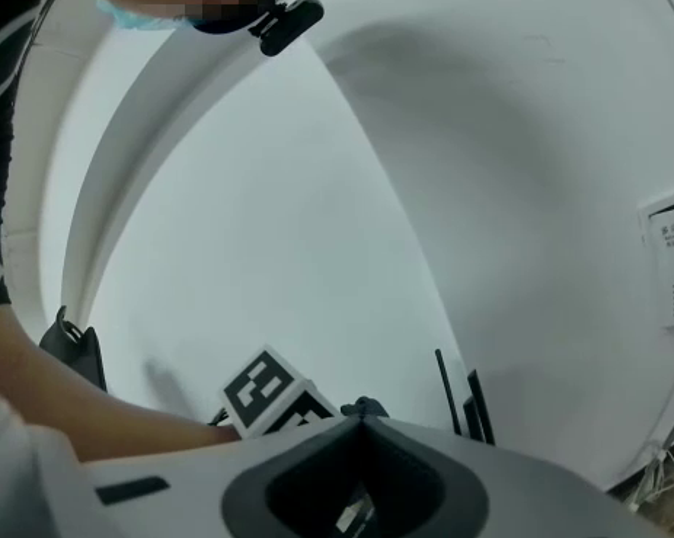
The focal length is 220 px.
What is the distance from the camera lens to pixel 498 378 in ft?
0.745

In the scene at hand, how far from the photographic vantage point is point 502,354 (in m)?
0.226

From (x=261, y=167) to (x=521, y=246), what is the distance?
19.25 inches

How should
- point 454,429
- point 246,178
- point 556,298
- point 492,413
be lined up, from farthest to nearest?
1. point 246,178
2. point 454,429
3. point 492,413
4. point 556,298

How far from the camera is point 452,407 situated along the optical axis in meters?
0.323

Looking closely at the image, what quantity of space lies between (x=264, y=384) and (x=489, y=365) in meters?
0.276

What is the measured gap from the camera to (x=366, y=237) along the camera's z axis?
390mm

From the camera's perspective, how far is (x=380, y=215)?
0.376 metres

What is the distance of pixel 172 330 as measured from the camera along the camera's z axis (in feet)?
2.090

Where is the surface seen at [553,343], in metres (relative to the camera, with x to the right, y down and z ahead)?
(0.290, 0.089, 0.201)

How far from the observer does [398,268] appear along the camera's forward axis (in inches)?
14.61

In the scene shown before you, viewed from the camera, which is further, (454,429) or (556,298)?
(454,429)

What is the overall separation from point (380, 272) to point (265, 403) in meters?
0.294

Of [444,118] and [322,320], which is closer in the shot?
[444,118]

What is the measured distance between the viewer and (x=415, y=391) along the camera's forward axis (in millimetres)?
372

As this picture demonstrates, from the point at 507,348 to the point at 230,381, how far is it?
1.054ft

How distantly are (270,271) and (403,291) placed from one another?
0.917ft

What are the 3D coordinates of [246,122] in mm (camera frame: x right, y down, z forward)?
(-211, -342, 467)

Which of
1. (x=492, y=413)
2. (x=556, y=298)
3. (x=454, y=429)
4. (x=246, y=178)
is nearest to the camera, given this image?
(x=556, y=298)

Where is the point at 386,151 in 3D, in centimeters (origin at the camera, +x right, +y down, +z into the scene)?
(5.9, -15.0, 26.5)

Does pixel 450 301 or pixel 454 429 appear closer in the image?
pixel 450 301

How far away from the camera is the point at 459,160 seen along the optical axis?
0.778 feet

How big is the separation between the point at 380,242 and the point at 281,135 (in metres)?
0.306
